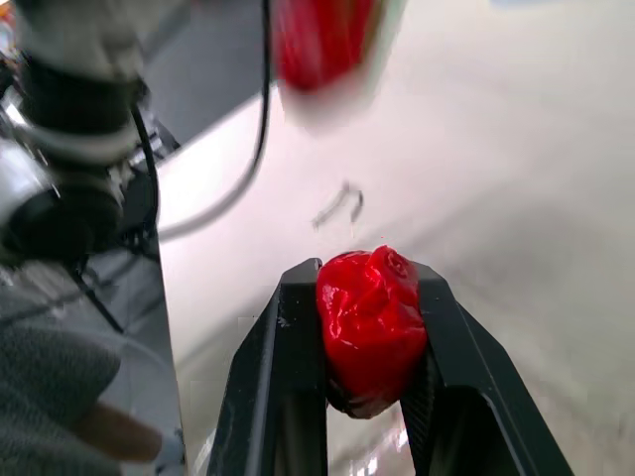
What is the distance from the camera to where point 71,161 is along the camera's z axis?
0.220 meters

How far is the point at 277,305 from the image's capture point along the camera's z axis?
0.069 metres

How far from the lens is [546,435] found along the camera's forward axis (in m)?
0.054

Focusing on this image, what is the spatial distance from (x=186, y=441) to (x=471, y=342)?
0.267m

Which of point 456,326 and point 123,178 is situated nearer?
point 456,326

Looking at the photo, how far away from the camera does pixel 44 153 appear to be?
8.42 inches

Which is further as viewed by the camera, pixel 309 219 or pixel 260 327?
pixel 309 219

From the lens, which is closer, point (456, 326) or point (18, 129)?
point (456, 326)

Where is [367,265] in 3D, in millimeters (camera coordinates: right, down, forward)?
(9, 5, 73)

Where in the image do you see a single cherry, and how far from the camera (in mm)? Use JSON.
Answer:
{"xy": [370, 322], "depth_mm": 63}

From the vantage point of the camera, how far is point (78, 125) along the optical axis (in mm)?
212

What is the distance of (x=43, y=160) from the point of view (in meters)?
0.217

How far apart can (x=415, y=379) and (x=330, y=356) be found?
1.5 cm

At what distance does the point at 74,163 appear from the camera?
0.222 meters

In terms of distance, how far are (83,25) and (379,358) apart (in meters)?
0.208

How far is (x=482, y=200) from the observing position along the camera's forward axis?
284 mm

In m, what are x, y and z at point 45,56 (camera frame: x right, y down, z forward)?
(-0.131, -0.087, 0.185)

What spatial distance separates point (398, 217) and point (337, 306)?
25.5cm
